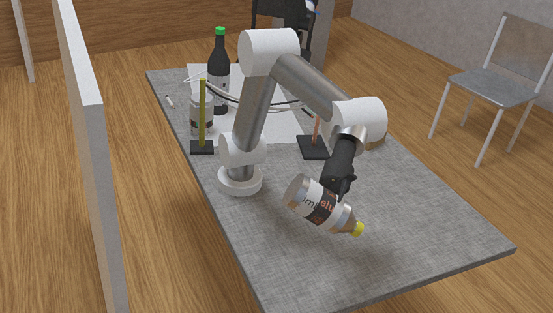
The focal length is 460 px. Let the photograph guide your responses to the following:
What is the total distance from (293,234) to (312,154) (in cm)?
34.7

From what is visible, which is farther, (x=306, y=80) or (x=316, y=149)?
(x=316, y=149)

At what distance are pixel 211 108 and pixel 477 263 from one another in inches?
34.56

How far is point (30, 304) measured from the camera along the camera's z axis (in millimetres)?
1806

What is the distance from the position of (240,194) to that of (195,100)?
1.173ft

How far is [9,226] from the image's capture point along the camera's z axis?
83.64 inches

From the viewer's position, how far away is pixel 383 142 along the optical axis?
5.167ft

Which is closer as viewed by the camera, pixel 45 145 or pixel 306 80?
pixel 306 80

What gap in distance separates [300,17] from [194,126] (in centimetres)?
69.4

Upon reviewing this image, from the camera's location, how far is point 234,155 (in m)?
1.185

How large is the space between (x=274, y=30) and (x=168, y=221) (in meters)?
1.525

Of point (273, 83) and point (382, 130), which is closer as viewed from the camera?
point (382, 130)

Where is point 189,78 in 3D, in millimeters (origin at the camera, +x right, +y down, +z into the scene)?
(-343, -307, 1798)

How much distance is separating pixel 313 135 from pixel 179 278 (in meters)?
0.966

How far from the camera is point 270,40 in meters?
0.932

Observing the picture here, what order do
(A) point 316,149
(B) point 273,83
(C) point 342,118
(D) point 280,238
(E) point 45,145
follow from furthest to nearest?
(E) point 45,145
(A) point 316,149
(D) point 280,238
(B) point 273,83
(C) point 342,118

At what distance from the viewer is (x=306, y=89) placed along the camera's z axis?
3.088 ft

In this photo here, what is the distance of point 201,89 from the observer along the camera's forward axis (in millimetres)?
1297

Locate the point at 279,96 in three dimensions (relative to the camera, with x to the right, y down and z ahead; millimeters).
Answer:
(11, -230, 1764)

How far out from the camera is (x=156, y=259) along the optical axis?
6.751 ft

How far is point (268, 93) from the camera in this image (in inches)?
40.67

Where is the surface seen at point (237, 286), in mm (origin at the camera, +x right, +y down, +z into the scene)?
(-171, 565, 1986)

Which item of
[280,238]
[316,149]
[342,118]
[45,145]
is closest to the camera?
[342,118]
